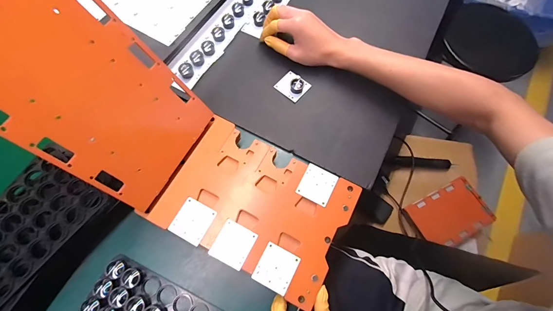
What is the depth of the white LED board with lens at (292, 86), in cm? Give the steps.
Edge pixels: (281, 77), (303, 95)
Physical size ≈ 4.6 cm
Apparent size = √((303 − 281)² + (95 − 77)²) = 28 px
Focal length ≈ 280 px
Depth = focal length × physical size ÷ apparent size = 280 × 4.6 ÷ 28 = 46.0 cm
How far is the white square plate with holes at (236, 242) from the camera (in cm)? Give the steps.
Edge pixels: (243, 226), (223, 262)
Physical size ≈ 5.2 cm
Apparent size = √((243 − 223)² + (262 − 226)²) = 41 px
Depth = focal length × physical size ÷ apparent size = 280 × 5.2 ÷ 41 = 35.5 cm
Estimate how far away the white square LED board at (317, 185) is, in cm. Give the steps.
Edge pixels: (302, 177), (332, 192)
Physical size ≈ 4.6 cm
Apparent size = √((332 − 302)² + (192 − 177)²) = 34 px
Depth = focal length × physical size ÷ apparent size = 280 × 4.6 ÷ 34 = 37.9 cm
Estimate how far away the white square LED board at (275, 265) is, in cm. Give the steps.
Edge pixels: (286, 250), (266, 287)
Physical size ≈ 5.1 cm
Apparent size = √((286 − 266)² + (287 − 250)²) = 42 px
Depth = focal length × physical size ÷ apparent size = 280 × 5.1 ÷ 42 = 34.0 cm
